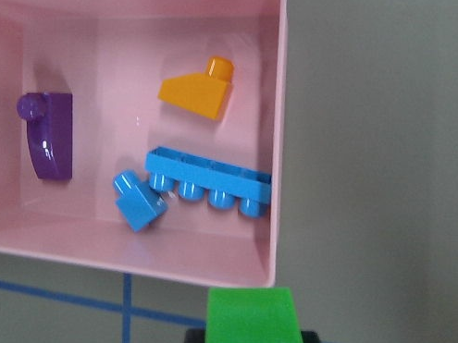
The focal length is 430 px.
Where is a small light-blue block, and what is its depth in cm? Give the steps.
Location: (140, 204)
Edges: (119, 175), (152, 219)
Size in pixels = √((152 - 119)² + (219 - 175)²) = 55 px
Actual size ≈ 5.7 cm
Depth = focal length × actual size / size in pixels = 430 × 5.7 / 55 = 44.6 cm
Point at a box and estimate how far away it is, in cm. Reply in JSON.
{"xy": [101, 40], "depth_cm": 46.7}
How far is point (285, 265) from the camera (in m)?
0.422
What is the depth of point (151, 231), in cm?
44.7
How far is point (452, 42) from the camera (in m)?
0.378
